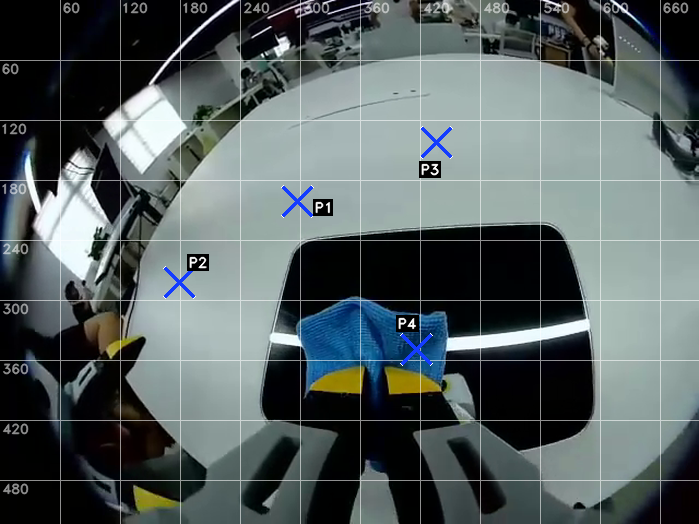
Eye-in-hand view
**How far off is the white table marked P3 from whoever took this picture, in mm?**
241 mm

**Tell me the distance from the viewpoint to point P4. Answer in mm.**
108 mm

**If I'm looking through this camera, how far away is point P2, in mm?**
266 mm

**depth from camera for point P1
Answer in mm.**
255 mm

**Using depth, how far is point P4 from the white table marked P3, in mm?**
243 mm

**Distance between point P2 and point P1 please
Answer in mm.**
223 mm

